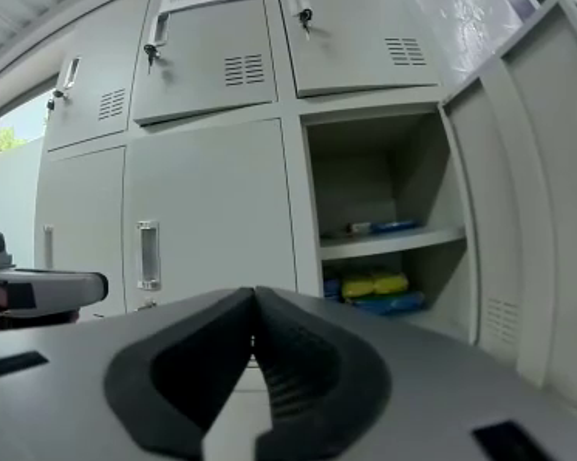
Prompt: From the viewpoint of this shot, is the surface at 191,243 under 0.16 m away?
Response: no

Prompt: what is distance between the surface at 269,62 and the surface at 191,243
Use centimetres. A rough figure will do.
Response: 33 cm

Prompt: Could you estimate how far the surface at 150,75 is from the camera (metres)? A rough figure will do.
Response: 0.32 m

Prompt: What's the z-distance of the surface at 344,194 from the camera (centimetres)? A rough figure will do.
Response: 73 cm

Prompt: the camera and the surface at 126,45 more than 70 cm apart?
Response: no

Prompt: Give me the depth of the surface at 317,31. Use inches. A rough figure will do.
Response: 12 in

